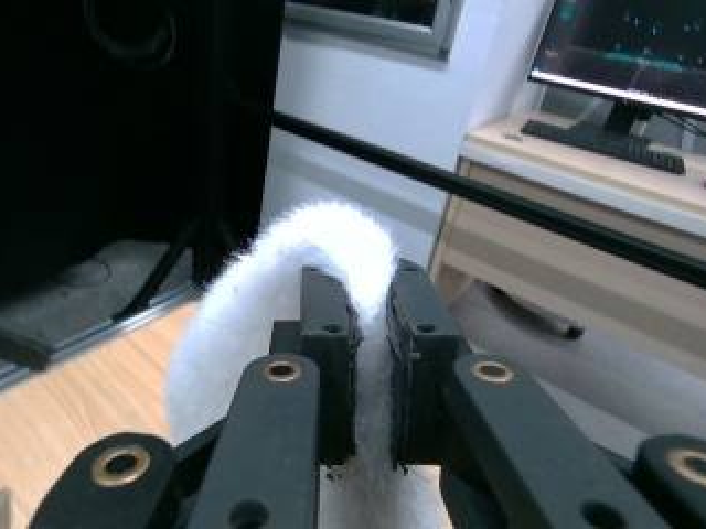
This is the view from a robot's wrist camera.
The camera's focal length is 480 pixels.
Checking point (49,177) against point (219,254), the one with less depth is point (49,177).
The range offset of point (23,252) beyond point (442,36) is 19 centimeters.
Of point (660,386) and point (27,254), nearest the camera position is point (27,254).
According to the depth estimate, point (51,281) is 166 centimeters from the camera.
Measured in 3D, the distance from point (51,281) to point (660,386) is 217 centimeters.
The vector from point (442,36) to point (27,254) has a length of 140 centimeters.
